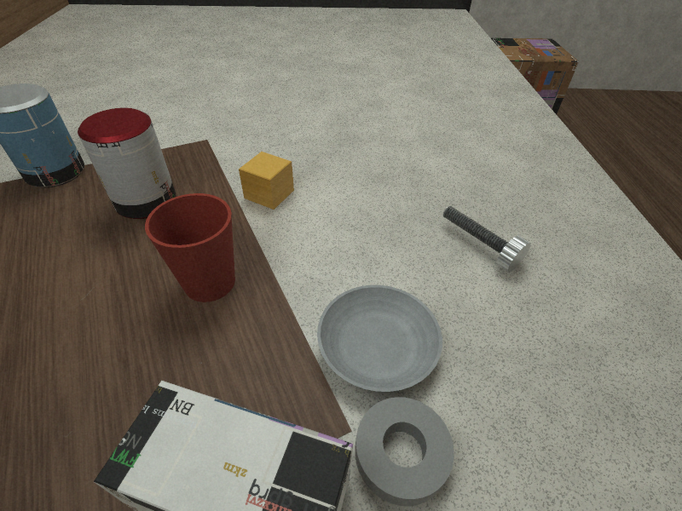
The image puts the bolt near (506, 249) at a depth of 42 cm.
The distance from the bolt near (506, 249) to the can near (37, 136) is 56 cm.
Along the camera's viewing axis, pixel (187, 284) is 38 cm out.
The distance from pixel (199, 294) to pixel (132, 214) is 17 cm.
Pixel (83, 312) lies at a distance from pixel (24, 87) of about 31 cm.
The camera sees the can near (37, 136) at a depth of 49 cm.
